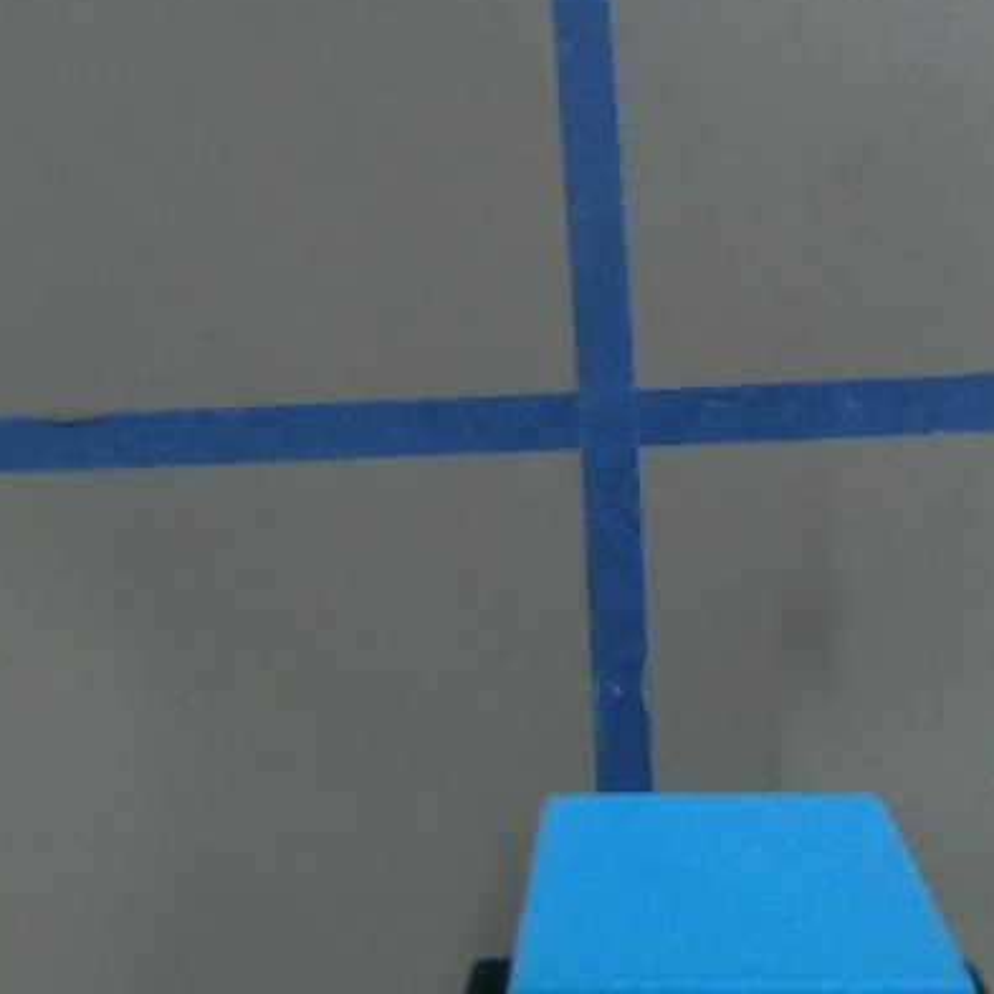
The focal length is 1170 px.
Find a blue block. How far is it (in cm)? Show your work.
Location: (661, 894)
Edge pixels: (529, 894), (926, 894)
Apparent span = 926 - 529 = 397 px
Actual span ~ 4.7 cm
Depth = focal length * actual span / apparent span = 1170 * 4.7 / 397 = 13.9 cm
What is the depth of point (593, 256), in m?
0.203
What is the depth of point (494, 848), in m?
0.204
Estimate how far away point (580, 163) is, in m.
0.203
